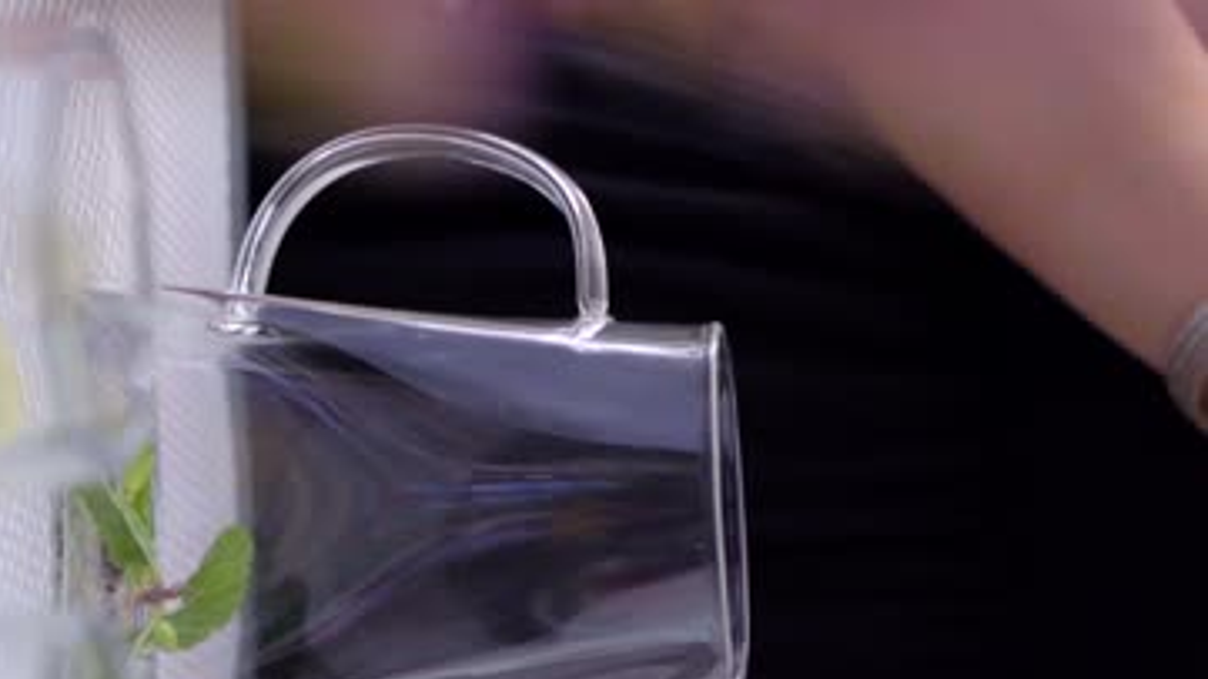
1. What would the mint leaf at x=205, y=597 measure tip to tip?
(A) 2.7 inches (B) 4.5 inches (C) 1.6 inches
(C) 1.6 inches
2. Does the mint sprig at x=145, y=573 fit in 2 inches of space side to side?
(A) No (B) Yes
(B) Yes
3. Between the mint leaf at x=205, y=597 and the mint sprig at x=145, y=573, what's the distance?
0.9 inches.
4. Depth estimate for the mint sprig at x=145, y=573, please.
(A) 202.6 inches (B) 65.7 inches (C) 37.5 inches (D) 115.4 inches
(C) 37.5 inches
5. What's the depth of the mint leaf at x=205, y=597 in this frame?
(A) 76.3 inches (B) 37.0 inches
(B) 37.0 inches
